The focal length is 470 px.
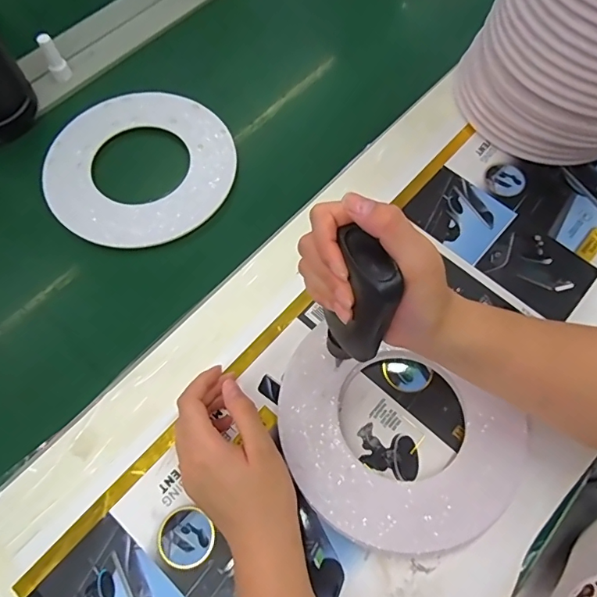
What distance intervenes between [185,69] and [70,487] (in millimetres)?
525

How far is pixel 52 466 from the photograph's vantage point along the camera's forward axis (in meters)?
0.378

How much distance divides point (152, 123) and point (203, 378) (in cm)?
31.5

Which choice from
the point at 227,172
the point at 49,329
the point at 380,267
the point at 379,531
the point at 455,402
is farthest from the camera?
the point at 227,172

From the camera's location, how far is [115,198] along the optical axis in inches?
18.97

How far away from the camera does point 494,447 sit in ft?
1.234

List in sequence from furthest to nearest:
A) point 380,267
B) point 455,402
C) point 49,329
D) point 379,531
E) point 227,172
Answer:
point 227,172
point 49,329
point 455,402
point 379,531
point 380,267

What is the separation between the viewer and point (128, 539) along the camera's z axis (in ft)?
1.181

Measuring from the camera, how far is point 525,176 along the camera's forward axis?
1.613 ft

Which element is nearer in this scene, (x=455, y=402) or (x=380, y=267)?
(x=380, y=267)

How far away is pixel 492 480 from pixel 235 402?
210 mm

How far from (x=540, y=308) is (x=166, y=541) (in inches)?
14.80

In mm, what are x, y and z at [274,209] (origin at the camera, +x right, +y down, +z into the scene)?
(-29, -107, 569)

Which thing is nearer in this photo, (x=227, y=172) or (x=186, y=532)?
(x=186, y=532)

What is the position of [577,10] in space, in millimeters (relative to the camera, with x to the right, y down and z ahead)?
(212, -219, 361)

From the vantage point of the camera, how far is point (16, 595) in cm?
34.5

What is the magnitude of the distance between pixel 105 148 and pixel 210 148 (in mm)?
114

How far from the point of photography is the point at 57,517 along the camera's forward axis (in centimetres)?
36.4

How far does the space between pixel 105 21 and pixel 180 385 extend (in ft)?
1.533

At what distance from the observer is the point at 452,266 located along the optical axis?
1.491ft

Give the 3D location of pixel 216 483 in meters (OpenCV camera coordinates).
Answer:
(-0.056, 0.125, 0.321)

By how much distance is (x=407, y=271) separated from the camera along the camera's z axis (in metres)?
0.257

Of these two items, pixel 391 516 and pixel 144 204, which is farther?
pixel 144 204
